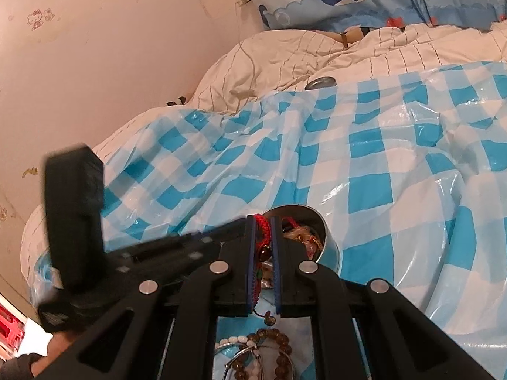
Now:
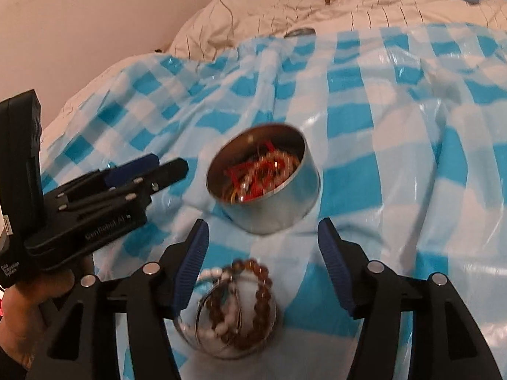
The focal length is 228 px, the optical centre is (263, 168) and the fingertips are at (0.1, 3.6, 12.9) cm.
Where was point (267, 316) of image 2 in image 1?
[285, 378]
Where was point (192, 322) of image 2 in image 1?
[219, 379]
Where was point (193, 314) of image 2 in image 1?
[221, 373]
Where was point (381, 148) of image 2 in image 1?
[398, 229]
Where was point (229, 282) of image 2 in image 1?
[253, 349]
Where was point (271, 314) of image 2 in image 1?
[289, 376]
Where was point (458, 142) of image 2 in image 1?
[470, 219]
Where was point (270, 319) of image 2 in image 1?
out of view
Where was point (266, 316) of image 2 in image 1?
[285, 378]
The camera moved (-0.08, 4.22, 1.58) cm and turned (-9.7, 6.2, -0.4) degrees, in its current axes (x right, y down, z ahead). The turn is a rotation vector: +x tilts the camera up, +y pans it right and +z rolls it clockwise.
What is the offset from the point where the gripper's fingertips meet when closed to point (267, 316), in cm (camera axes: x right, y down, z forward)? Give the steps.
Match in image 1: (285, 378)
Lens distortion: too large to triangulate
Depth by eye ≈ 13.6 cm
Right of the camera ≈ 0.3 cm
Down from the camera ≈ 10.4 cm
From the fingertips = (right, down, depth) - fingertips = (0.3, 10.4, 13.6) - (0.1, 3.6, 12.9) = (0.2, 6.8, 0.7) cm
If I closed now, would that point be between the fingertips? no
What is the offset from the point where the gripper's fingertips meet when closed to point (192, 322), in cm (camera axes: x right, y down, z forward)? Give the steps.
Match in image 1: (219, 379)
Lens distortion: too large to triangulate
Depth by eye ≈ 14.4 cm
Right of the camera ≈ -5.7 cm
Down from the camera ≈ 12.2 cm
From the fingertips = (right, down, depth) - fingertips = (-5.7, 12.2, 14.4) - (0.1, 3.6, 12.9) = (-5.8, 8.6, 1.5) cm
If I closed now, would that point be between the fingertips? no
